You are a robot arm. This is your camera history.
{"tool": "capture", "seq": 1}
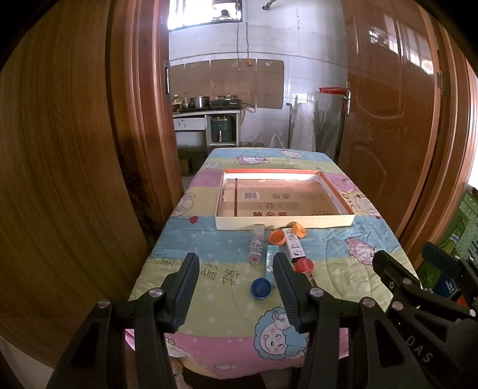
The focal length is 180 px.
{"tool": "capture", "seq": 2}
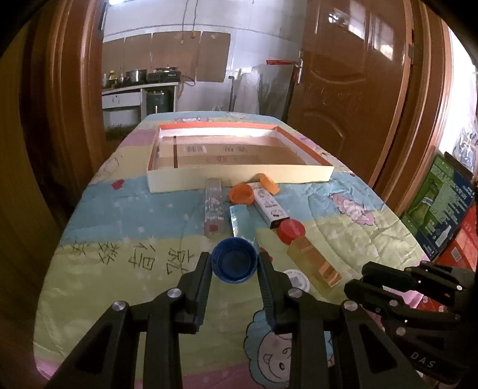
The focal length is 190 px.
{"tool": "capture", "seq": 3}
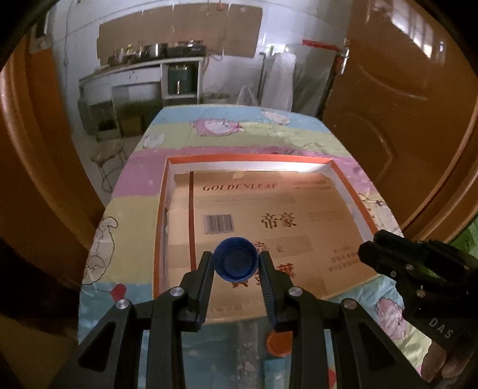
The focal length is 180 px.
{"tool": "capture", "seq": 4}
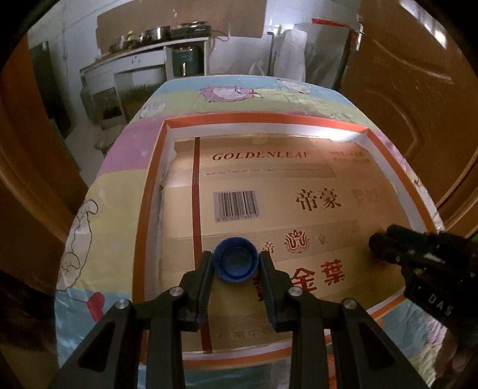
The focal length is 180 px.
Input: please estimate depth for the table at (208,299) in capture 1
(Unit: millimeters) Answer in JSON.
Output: {"result_mm": 238}
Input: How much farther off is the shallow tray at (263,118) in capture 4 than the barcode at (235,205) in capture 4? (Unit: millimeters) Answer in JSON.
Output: {"result_mm": 52}
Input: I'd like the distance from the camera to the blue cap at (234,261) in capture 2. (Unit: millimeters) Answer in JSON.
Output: {"result_mm": 112}
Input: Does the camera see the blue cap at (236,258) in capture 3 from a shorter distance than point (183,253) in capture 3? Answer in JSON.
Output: {"result": true}
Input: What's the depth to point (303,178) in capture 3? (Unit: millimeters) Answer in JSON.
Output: {"result_mm": 308}
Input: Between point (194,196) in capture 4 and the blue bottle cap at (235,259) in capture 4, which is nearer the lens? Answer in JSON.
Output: {"result": "blue bottle cap at (235,259) in capture 4"}
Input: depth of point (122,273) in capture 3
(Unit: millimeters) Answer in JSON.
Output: {"result_mm": 171}
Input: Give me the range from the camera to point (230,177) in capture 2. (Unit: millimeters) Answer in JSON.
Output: {"result_mm": 250}
